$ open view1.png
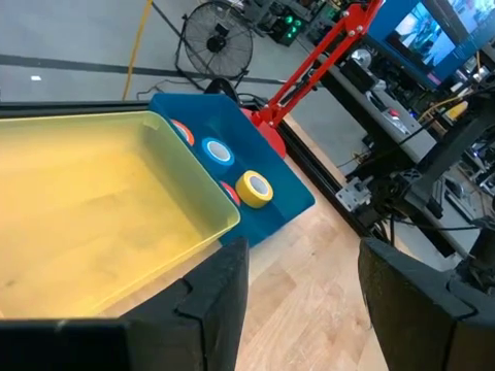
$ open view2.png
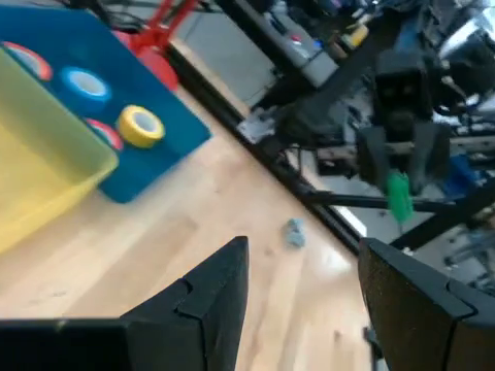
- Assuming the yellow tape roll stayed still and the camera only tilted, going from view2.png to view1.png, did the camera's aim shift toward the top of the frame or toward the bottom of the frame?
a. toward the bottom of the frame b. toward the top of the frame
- b
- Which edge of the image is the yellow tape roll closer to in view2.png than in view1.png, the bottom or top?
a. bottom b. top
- b
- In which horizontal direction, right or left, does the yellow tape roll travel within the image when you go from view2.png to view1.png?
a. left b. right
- b
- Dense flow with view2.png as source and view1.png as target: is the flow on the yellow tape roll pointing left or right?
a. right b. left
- a
